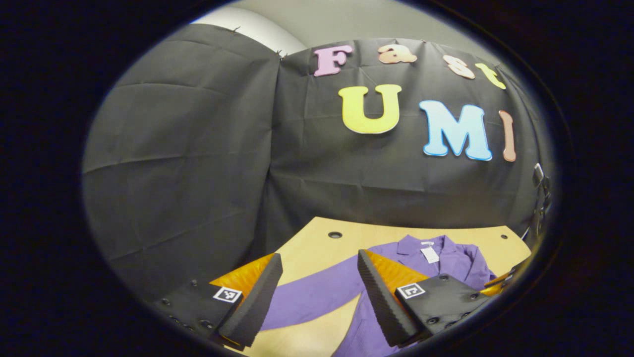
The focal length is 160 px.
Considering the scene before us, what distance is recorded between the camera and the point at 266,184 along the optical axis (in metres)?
1.123

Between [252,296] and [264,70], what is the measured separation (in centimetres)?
151.1

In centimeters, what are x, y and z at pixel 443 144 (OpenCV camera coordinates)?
(62.0, -19.3, 57.5)

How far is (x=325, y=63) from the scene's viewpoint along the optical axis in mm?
916

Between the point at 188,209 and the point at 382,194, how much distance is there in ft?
3.273

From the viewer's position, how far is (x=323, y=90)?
0.915 metres

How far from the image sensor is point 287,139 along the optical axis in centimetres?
104.0

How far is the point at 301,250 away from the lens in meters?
0.491

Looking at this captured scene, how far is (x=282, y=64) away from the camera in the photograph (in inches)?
43.19

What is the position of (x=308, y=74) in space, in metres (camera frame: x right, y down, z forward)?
(-0.068, -0.909, 0.978)

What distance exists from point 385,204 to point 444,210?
1.092ft

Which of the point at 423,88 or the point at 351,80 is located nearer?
the point at 423,88

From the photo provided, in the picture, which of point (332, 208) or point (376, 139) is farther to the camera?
point (332, 208)

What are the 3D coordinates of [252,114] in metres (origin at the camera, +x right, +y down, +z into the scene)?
(-0.450, -0.504, 0.957)

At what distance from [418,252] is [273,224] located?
0.988m

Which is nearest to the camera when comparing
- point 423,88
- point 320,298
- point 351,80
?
point 320,298

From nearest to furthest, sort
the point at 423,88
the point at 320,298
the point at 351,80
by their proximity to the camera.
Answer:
the point at 320,298, the point at 423,88, the point at 351,80

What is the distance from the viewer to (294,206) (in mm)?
1014

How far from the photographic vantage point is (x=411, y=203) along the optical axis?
0.676m

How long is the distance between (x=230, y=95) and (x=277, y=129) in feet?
1.499

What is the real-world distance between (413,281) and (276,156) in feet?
3.613

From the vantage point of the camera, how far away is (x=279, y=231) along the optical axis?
1110 mm
